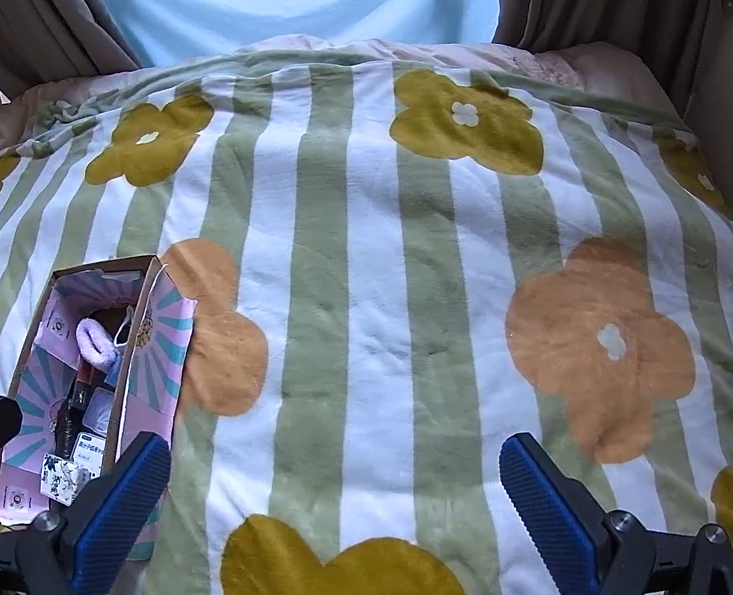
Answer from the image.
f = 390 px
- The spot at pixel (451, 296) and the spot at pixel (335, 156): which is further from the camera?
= spot at pixel (335, 156)
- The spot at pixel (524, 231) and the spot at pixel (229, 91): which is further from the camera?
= spot at pixel (229, 91)
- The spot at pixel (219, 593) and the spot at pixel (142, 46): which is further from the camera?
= spot at pixel (142, 46)
